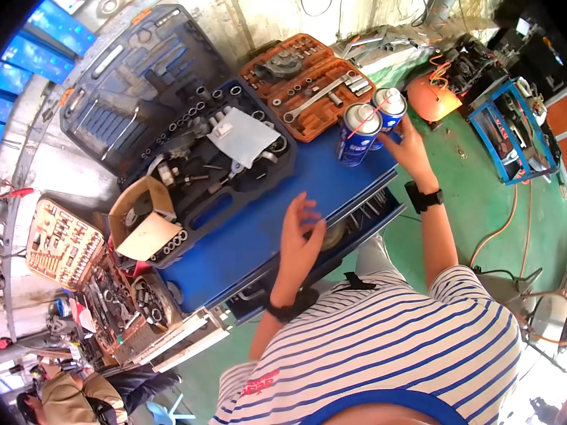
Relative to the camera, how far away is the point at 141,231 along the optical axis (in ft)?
1.27

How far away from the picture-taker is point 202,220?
1.496 feet

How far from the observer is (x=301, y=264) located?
33.2 centimetres

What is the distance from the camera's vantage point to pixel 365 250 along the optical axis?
0.84 meters

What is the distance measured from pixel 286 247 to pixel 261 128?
0.26 meters

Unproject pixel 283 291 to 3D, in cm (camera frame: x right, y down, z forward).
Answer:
(0.0, 12.7, 33.6)

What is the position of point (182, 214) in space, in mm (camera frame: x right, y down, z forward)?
(-233, 2, 466)

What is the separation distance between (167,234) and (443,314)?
52.1cm

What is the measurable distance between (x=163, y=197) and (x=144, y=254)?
15.1 cm

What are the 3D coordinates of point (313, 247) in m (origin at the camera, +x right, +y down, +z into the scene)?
(0.046, 0.054, 0.334)

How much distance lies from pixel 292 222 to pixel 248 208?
18.9 centimetres

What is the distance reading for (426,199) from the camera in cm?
42.2

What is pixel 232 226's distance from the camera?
1.633 ft

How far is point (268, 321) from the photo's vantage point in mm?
352

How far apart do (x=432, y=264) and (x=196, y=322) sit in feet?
2.48

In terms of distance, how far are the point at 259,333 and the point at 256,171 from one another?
34.1 cm

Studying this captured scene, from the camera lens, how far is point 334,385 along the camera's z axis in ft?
0.48

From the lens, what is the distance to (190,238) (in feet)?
1.49
